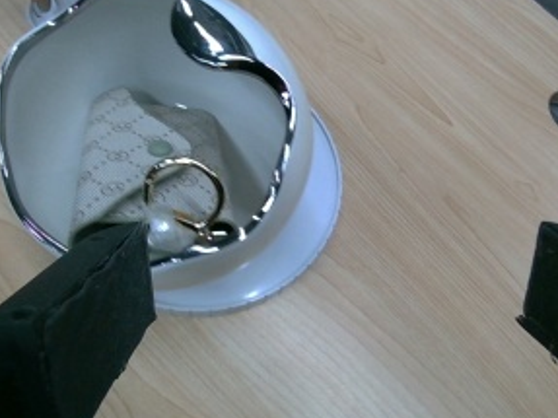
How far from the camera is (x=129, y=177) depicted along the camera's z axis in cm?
16.8

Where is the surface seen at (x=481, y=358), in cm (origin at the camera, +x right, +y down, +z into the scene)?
(12.1, 9.0, 24.4)

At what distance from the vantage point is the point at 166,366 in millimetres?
221

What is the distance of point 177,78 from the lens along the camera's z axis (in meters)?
0.238

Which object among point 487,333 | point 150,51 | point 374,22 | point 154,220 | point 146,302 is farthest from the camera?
point 374,22

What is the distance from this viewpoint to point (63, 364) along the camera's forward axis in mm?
63

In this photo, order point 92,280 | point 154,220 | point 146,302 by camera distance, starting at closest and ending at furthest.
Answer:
point 92,280
point 146,302
point 154,220

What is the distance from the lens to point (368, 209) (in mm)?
273

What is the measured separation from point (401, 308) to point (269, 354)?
0.276ft

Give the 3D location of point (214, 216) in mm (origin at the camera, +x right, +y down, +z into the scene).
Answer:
(-23, 3, 155)

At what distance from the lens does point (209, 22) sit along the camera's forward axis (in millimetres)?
159

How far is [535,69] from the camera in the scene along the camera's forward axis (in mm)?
344

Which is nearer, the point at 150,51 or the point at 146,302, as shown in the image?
the point at 146,302

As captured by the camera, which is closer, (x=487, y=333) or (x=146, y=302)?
(x=146, y=302)

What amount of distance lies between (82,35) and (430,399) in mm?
260

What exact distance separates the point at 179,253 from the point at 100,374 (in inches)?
3.21

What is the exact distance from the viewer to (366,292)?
0.251 meters

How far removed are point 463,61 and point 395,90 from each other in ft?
0.241

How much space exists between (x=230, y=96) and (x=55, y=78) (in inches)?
3.27

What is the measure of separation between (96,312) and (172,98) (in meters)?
0.191

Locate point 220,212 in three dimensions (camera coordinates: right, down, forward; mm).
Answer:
(-21, 1, 155)

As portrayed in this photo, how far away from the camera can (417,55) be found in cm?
33.2

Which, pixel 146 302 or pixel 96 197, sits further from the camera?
pixel 96 197
